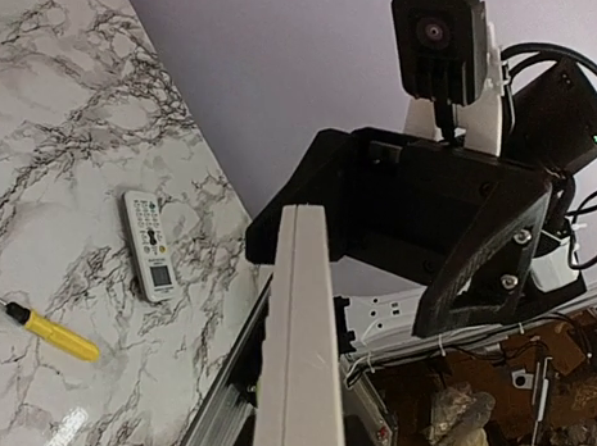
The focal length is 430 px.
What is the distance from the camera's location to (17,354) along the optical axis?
30.8 centimetres

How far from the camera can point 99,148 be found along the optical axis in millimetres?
475

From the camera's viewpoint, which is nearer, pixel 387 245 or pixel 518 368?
pixel 387 245

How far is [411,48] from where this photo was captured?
17.2 centimetres

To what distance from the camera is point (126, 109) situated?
0.540 m

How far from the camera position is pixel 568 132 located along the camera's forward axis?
21.2cm

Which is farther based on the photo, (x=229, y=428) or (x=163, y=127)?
(x=163, y=127)

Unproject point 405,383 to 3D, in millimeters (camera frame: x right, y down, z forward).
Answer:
(594, 904, 2274)

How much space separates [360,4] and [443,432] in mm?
1923

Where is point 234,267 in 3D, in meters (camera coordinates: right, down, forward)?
(-0.097, 0.067, 0.650)

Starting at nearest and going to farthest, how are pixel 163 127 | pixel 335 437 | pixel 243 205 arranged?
pixel 335 437
pixel 163 127
pixel 243 205

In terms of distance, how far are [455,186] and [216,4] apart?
1.927 feet

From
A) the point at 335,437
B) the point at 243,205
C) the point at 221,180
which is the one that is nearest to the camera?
the point at 335,437

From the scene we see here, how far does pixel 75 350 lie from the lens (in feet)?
1.149

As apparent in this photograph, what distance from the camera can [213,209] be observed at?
25.69 inches

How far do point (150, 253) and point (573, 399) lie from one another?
2.987 m

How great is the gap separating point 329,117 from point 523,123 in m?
0.462

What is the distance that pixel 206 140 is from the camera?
73.3 centimetres

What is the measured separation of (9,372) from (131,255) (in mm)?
206

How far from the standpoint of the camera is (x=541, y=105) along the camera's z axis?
8.71 inches

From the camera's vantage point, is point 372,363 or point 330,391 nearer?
point 330,391

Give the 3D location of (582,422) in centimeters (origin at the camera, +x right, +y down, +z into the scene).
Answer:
(204.1, 146.1, 245.6)

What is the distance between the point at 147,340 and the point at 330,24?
1.654ft
